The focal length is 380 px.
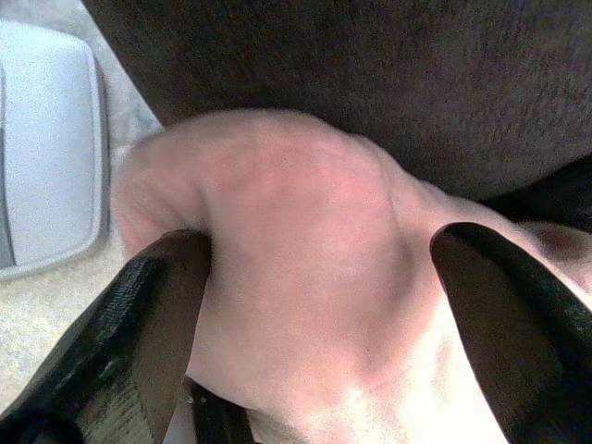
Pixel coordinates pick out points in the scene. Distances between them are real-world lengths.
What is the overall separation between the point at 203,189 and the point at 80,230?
280mm

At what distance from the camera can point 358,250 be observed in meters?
0.097

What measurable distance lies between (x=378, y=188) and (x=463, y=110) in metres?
0.047

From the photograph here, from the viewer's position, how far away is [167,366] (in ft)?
0.237

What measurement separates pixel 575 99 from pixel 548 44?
2.9 centimetres

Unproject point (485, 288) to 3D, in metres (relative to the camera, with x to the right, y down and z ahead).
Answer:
(0.041, 0.015, 0.082)

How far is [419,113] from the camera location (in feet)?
0.404

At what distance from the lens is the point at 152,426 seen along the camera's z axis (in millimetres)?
66

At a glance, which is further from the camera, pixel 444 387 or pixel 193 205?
pixel 444 387

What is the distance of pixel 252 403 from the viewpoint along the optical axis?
0.106 m

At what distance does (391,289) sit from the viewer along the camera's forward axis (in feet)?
0.338

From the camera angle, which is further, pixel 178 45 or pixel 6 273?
pixel 6 273

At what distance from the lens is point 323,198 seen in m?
0.091

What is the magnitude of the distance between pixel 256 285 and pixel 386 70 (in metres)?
0.069

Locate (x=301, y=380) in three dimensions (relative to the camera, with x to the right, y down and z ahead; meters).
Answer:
(0.001, 0.044, 0.102)

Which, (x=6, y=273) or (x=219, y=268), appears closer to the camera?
(x=219, y=268)

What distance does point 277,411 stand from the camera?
105 millimetres

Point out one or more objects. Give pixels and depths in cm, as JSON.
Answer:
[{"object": "pink fabric", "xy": [305, 269], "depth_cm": 9.2}]
